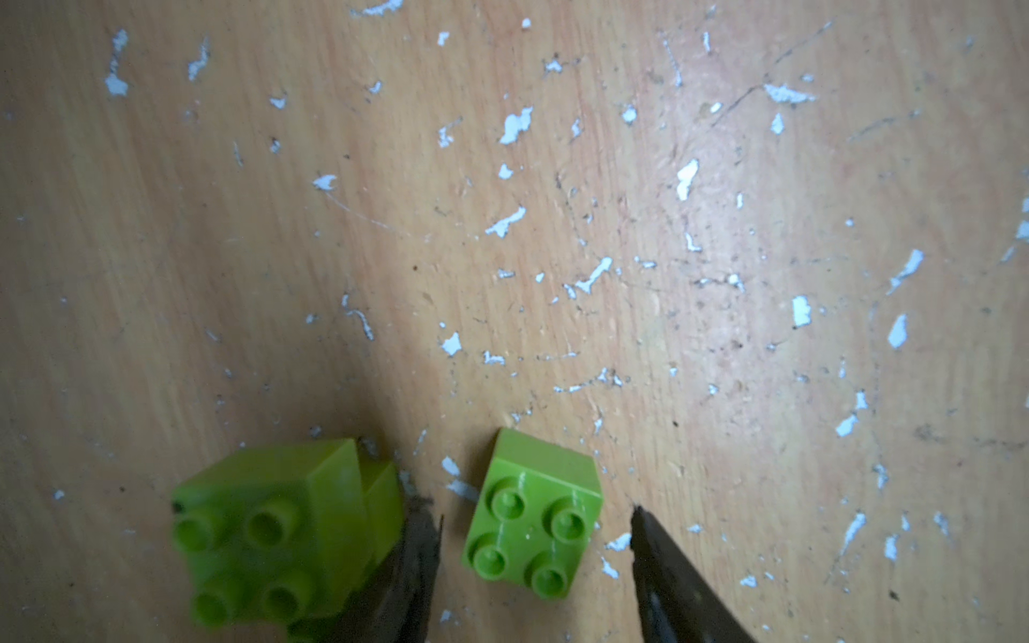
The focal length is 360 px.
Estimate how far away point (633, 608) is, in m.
0.12
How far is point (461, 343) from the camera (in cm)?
10.9
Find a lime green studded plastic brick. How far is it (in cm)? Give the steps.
Position in the image: (537, 510)
Edges: (479, 498), (591, 534)
Span in pixels = sqrt((591 - 479)^2 + (534 - 498)^2) = 118 px
Physical span: about 3.0 cm
Distance from the camera = focal length * physical span / span in pixels = 360 * 3.0 / 118 = 9.2 cm
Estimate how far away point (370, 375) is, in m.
0.11
